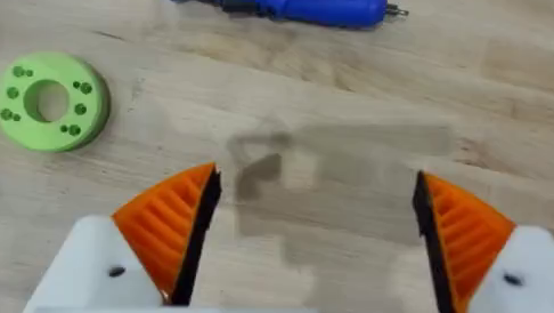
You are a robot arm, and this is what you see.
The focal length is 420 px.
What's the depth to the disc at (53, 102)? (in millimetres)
About 403 mm
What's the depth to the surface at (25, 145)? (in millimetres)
About 388 mm
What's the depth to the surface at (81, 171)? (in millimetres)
About 408 mm
